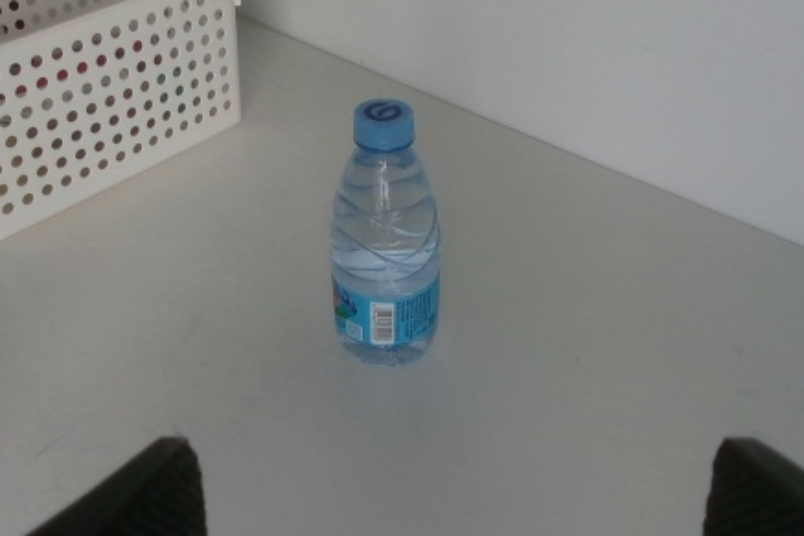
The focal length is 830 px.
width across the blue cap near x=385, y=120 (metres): 0.030
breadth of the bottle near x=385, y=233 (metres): 0.060
